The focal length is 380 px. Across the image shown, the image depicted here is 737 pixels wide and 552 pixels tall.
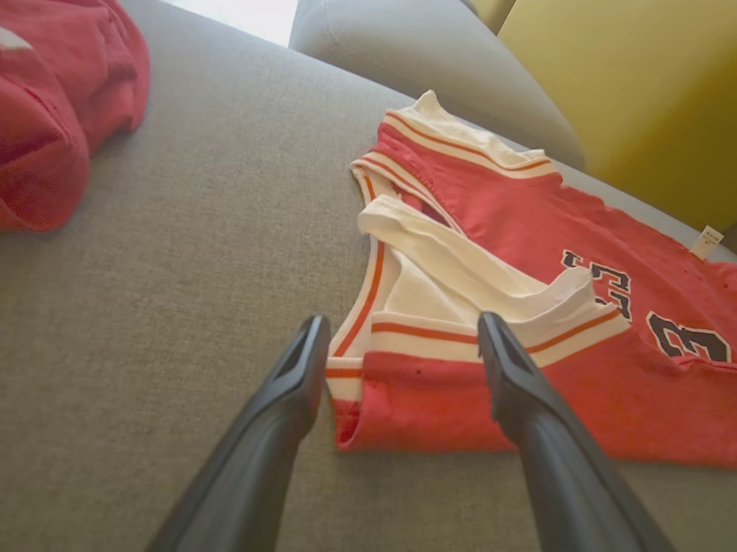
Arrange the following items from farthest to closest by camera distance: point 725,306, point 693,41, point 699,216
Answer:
1. point 699,216
2. point 693,41
3. point 725,306

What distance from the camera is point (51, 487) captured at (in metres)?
0.105

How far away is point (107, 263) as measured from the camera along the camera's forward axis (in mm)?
147

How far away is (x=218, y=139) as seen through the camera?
214 mm

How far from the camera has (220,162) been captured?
20.2 centimetres

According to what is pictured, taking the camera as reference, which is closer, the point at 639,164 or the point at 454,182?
the point at 454,182

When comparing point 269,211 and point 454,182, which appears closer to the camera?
point 269,211

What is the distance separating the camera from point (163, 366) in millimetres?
132

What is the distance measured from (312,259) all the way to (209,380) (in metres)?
0.071

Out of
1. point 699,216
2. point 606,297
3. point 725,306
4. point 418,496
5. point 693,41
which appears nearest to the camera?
point 418,496

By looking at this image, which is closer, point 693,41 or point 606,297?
point 606,297

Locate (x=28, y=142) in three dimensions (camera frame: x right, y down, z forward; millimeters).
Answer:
(-112, -44, 130)

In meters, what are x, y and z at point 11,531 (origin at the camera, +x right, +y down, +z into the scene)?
(-0.095, 0.067, 0.097)

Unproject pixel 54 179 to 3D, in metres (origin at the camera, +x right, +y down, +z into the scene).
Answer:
(-0.110, -0.034, 0.139)

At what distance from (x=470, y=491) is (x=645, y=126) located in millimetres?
794

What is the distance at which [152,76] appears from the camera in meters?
0.235

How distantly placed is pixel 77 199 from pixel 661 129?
838 millimetres

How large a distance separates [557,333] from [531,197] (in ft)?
0.488

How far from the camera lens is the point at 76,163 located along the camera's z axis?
0.472 feet

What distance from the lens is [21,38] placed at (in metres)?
0.152

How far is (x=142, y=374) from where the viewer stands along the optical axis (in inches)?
5.04

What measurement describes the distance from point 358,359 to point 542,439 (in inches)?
3.52

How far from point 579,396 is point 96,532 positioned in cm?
19.6
